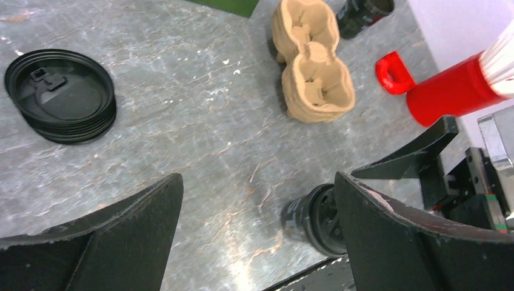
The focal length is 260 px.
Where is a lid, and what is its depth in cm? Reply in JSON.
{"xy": [59, 87], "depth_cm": 28.2}
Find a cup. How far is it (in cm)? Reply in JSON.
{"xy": [356, 18], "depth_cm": 51.6}
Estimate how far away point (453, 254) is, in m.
0.058
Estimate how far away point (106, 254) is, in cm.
7.6
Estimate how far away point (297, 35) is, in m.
0.463
